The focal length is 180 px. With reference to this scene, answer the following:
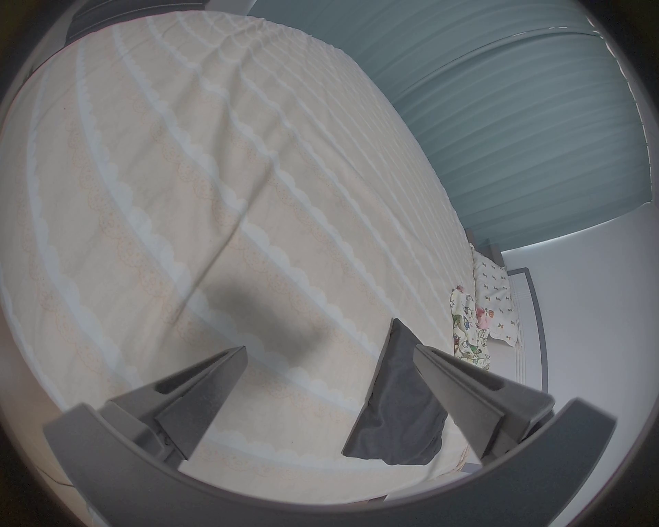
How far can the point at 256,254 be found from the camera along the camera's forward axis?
15.2 centimetres

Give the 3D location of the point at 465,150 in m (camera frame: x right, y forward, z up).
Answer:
(1.024, 0.982, 0.842)

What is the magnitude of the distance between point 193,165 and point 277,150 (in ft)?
0.337

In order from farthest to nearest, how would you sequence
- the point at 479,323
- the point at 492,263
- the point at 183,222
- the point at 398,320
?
the point at 492,263, the point at 479,323, the point at 398,320, the point at 183,222

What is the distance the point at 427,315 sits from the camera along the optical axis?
14.08 inches

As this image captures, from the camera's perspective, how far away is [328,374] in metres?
0.171

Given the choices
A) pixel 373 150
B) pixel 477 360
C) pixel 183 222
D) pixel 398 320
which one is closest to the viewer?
pixel 183 222

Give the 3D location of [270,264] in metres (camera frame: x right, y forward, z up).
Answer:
(-0.053, 0.160, 0.000)

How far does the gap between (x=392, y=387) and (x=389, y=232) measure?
25.4cm

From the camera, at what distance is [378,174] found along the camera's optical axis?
349 mm

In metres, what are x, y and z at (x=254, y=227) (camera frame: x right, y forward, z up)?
(-0.069, 0.156, 0.033)

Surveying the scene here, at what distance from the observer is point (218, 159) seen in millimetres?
139

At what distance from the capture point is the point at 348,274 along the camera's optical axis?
0.733ft

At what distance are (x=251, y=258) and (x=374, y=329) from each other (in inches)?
7.20

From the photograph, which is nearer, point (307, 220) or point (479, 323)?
point (307, 220)

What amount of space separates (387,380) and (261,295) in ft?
0.646

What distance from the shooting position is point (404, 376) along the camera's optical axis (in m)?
0.234

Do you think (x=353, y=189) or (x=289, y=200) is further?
(x=353, y=189)

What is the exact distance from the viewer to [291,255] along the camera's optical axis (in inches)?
6.94

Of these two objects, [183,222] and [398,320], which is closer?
[183,222]

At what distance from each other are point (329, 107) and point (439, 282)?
1.704ft

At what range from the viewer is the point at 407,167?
0.522m

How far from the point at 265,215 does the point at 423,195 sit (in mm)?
592
